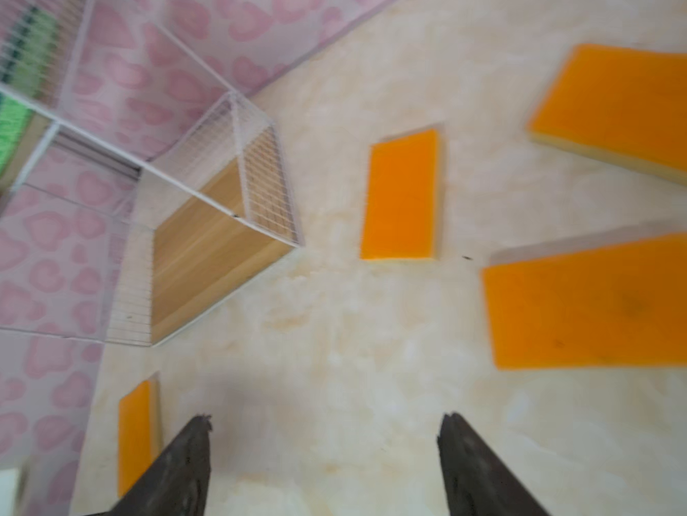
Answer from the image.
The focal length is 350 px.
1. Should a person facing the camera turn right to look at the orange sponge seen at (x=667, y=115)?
No
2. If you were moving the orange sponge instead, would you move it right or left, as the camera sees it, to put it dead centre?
Left
